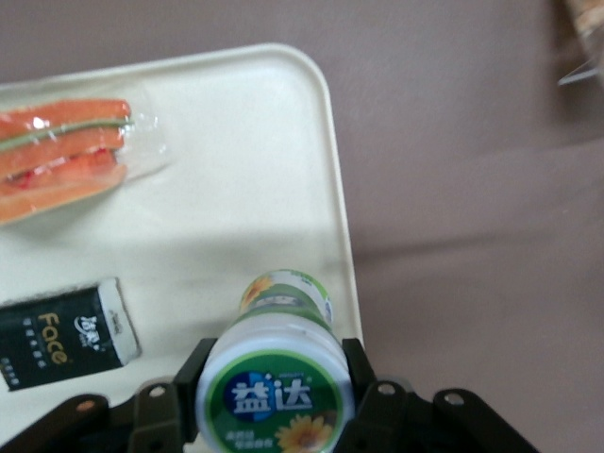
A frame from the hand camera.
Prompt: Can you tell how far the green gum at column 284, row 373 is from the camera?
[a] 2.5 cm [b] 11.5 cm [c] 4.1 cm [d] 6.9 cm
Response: b

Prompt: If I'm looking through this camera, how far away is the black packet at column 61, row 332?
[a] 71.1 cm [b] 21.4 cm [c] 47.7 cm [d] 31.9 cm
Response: b

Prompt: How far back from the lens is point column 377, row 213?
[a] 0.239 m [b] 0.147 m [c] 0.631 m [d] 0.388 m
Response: a

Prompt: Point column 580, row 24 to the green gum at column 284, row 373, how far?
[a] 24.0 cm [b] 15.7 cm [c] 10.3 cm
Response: a

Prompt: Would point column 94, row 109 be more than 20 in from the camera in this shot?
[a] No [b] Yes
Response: a

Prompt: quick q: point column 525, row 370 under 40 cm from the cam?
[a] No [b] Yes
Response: b

